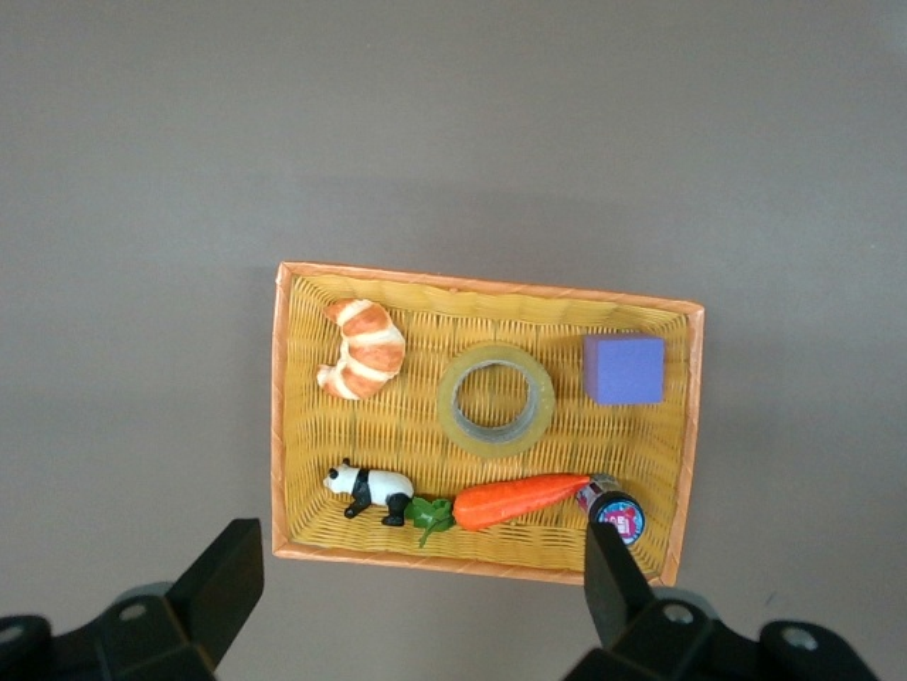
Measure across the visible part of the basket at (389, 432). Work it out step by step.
Physical span ≈ 39.6 cm
Edge pixels: (272, 407), (693, 445)
Apparent span = √((693 − 272)² + (445 − 407)²) = 423 px
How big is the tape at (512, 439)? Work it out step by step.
Physical span ≈ 11.1 cm
Edge pixels: (438, 400), (554, 400)
Apparent span = 554 − 438 = 116 px
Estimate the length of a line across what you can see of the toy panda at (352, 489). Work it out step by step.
Physical span ≈ 8.8 cm
Edge pixels: (323, 481), (406, 505)
Apparent span = √((406 − 323)² + (505 − 481)²) = 86 px
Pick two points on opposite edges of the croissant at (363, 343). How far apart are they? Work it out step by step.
Physical span ≈ 9.4 cm
Edge pixels: (357, 398), (368, 301)
Apparent span = √((368 − 357)² + (398 − 301)²) = 98 px
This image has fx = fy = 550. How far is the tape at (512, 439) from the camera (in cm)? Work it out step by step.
Depth = focal length × physical span ÷ apparent span = 550 × 11.1 ÷ 116 = 52.6 cm
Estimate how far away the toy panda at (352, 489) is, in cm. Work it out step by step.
Depth = focal length × physical span ÷ apparent span = 550 × 8.8 ÷ 86 = 56.3 cm
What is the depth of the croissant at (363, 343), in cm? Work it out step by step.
Depth = focal length × physical span ÷ apparent span = 550 × 9.4 ÷ 98 = 52.8 cm
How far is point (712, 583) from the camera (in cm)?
59.8
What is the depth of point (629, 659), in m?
0.089
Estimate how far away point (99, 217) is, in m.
0.555
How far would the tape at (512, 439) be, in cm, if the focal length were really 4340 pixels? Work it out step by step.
Depth = focal length × physical span ÷ apparent span = 4340 × 11.1 ÷ 116 = 415.3 cm
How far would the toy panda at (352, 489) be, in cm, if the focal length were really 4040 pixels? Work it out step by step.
Depth = focal length × physical span ÷ apparent span = 4040 × 8.8 ÷ 86 = 413.4 cm
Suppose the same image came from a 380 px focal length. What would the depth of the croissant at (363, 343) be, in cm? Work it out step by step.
Depth = focal length × physical span ÷ apparent span = 380 × 9.4 ÷ 98 = 36.4 cm
